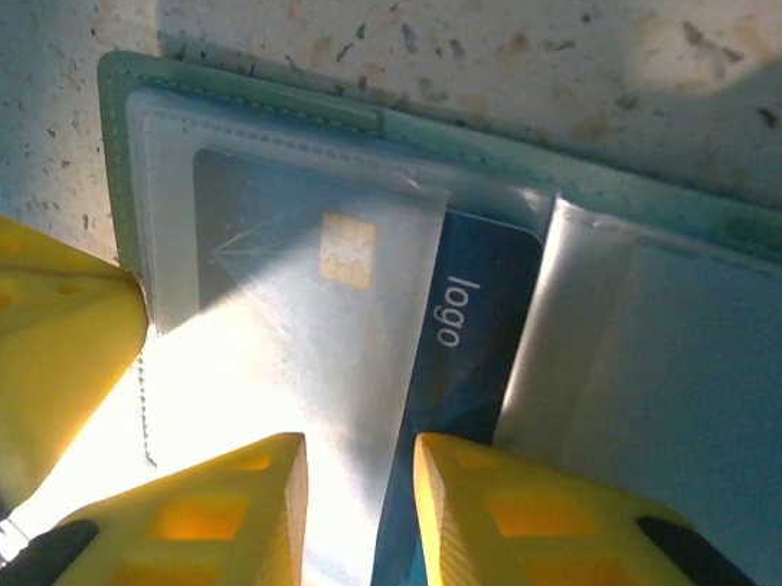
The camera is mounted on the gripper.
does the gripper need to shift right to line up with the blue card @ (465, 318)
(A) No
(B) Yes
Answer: (B) Yes
